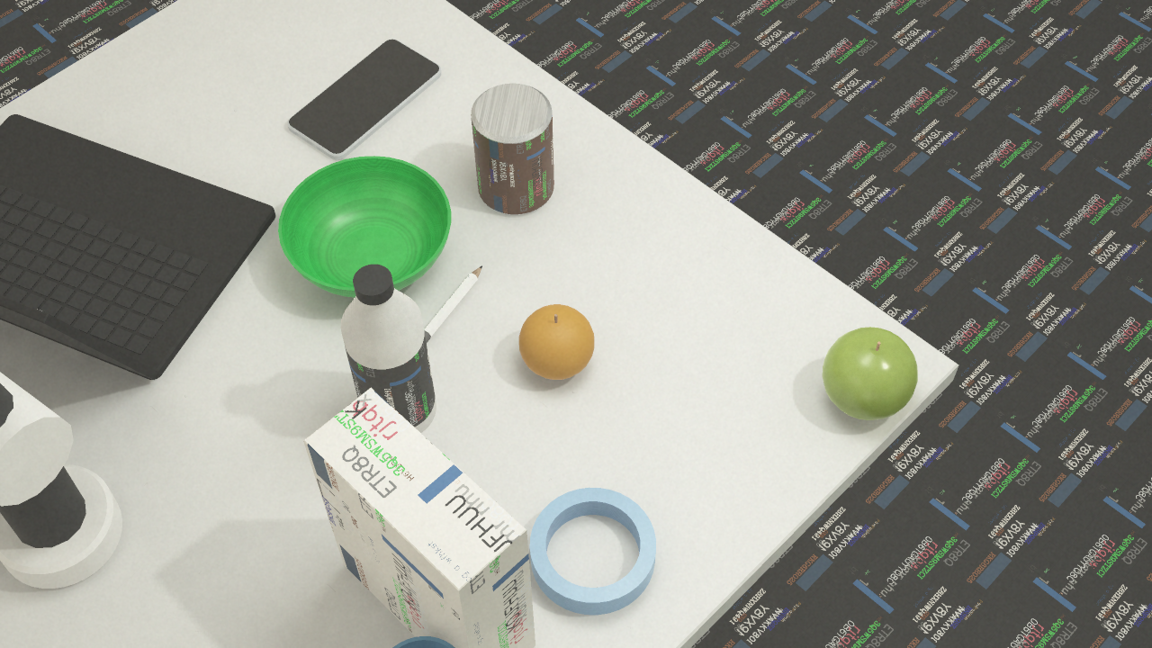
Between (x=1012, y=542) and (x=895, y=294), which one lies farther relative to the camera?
(x=895, y=294)

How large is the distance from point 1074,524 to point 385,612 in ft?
4.198

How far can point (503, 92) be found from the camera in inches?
51.11

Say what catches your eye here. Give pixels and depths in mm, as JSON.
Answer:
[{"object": "bottle", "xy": [389, 346], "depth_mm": 1105}, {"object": "phone", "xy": [364, 99], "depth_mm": 1434}]

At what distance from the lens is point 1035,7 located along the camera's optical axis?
2.673 m

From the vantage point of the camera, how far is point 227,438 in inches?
47.93

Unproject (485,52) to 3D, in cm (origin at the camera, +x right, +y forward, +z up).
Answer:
(-9.5, 148.2, 28.4)

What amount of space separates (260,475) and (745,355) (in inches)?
17.13

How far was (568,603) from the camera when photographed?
3.657ft

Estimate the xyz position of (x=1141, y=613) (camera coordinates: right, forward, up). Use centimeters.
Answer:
(79.1, 197.7, -40.4)

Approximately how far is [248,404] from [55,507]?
20.0 cm

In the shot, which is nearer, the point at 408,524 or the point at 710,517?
the point at 408,524

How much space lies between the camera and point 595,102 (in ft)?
8.335

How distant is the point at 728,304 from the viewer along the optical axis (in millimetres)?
1295

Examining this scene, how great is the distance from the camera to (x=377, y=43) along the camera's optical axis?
1491 millimetres

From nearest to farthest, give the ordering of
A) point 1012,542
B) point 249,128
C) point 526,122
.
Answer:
1. point 526,122
2. point 249,128
3. point 1012,542

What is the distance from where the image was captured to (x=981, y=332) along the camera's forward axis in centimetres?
225.0

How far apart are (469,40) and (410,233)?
0.880ft
